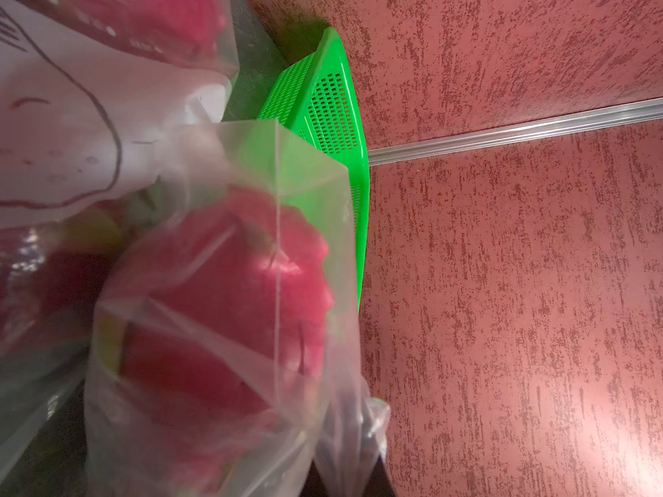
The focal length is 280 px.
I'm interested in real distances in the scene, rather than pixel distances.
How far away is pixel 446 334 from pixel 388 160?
1.568ft

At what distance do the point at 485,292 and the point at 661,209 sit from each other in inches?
16.54

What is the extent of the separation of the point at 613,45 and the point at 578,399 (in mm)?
678

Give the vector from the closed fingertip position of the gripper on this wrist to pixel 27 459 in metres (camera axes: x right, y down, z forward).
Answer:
(-0.156, 0.048, 0.052)

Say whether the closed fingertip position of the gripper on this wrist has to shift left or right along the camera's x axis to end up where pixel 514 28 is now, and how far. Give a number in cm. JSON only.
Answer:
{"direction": "right", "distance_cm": 27.0}

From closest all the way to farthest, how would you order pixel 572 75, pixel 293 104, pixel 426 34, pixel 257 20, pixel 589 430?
pixel 293 104 → pixel 257 20 → pixel 426 34 → pixel 572 75 → pixel 589 430

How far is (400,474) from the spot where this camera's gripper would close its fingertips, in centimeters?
82.9

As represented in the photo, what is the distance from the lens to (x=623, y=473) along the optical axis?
0.579 meters

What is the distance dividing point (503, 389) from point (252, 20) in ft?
2.819

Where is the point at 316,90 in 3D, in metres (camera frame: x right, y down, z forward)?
(-0.023, -0.249, 0.470)

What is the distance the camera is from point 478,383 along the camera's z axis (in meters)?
0.687

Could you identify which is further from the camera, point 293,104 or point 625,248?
point 625,248

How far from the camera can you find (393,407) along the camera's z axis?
2.453 ft

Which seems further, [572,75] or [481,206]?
[481,206]

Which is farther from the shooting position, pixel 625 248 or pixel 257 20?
pixel 625 248

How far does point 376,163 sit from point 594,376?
727 millimetres

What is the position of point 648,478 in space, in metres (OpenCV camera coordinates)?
(0.686, 0.467, 0.565)

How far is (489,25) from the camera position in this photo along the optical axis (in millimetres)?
395

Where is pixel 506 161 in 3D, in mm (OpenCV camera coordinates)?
(464, -215, 710)

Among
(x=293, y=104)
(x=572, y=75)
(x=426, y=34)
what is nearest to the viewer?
(x=293, y=104)

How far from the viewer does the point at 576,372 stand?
622 mm

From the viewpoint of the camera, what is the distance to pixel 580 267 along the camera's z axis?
63.7 centimetres

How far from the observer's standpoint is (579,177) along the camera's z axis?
0.653m

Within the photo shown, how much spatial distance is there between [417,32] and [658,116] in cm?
66.4

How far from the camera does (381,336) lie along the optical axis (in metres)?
0.775

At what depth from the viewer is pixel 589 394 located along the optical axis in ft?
2.002

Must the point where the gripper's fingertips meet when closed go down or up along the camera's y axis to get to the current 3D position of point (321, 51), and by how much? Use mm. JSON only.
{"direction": "up", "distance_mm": 264}
